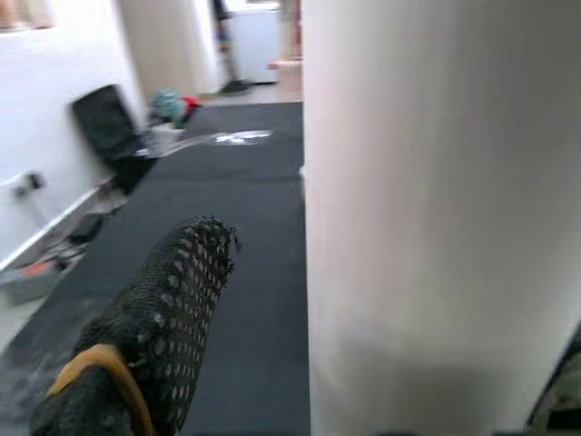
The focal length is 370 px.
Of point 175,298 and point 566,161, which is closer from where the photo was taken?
point 566,161

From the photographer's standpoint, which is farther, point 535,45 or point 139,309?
point 139,309

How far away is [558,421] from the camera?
0.060 m

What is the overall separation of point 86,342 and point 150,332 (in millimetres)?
11

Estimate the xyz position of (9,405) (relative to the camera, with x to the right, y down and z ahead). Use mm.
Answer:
(-178, 122, 231)

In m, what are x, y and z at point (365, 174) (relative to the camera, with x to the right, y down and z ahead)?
(0.008, -0.004, 0.041)

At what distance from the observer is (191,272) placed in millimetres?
72

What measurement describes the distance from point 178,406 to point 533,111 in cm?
6.6

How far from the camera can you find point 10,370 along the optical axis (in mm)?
254

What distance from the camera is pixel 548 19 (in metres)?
0.031

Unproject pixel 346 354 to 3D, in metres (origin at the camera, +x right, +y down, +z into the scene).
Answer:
(0.009, 0.024, 0.061)

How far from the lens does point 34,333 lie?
280mm

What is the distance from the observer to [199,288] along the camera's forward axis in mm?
73

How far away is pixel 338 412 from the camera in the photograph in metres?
0.072

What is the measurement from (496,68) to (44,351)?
0.328 metres

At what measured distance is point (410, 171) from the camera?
0.121 ft

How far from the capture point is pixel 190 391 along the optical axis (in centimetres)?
6.5

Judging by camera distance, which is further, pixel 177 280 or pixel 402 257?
pixel 177 280

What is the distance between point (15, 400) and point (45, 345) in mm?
43

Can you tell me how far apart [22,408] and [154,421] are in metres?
0.238
